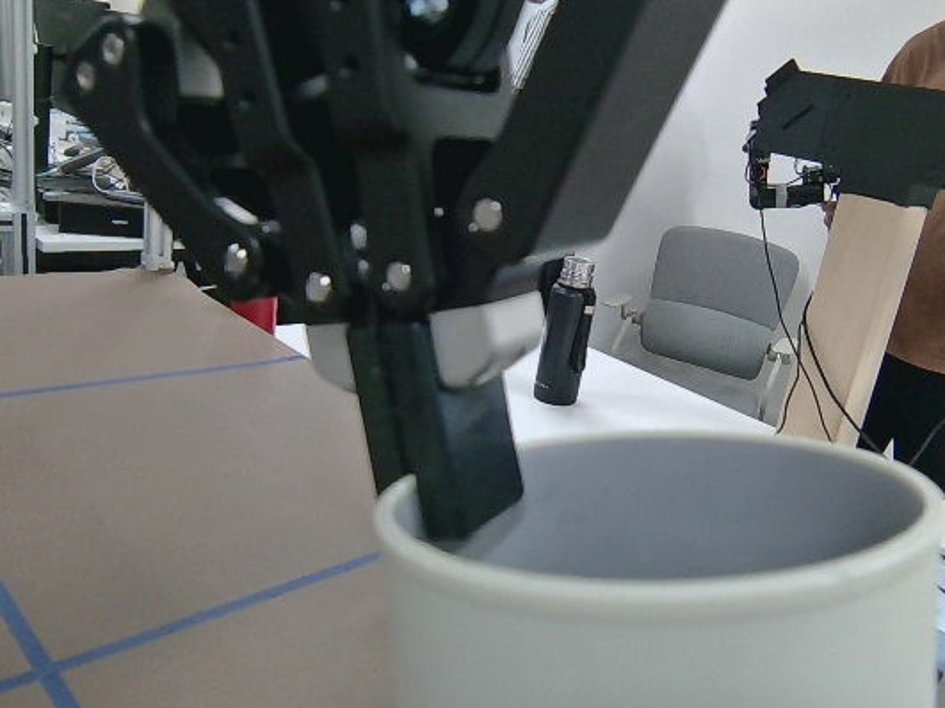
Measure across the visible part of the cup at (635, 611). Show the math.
Physical span: about 7.6 cm
Endpoints: (388, 611), (935, 611)
Span in pixels = 935 - 388 = 547 px
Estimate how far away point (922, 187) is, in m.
1.080
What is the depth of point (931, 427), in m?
1.508
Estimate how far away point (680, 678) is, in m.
0.093
